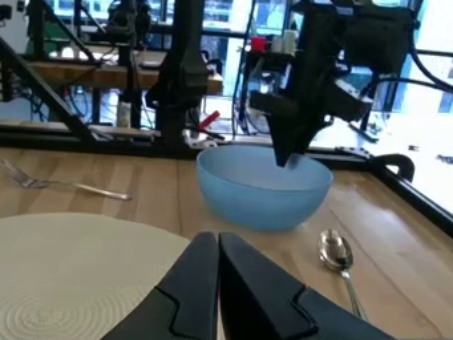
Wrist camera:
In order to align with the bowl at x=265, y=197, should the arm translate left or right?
Right, that's it.

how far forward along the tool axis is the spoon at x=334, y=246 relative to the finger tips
319 mm or so.

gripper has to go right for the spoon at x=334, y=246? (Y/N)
Y

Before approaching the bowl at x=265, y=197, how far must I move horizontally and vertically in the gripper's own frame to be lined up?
The gripper should go 79 mm right and 131 mm down.

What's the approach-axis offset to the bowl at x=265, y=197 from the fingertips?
Estimated 355 mm.

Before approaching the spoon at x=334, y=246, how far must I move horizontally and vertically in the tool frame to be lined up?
Shift 151 mm right and 174 mm down.

